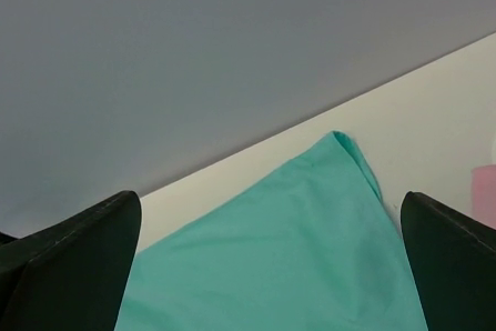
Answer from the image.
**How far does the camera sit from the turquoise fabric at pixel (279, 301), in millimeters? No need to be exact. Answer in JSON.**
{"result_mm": 485}

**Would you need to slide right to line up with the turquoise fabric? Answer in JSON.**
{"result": true}

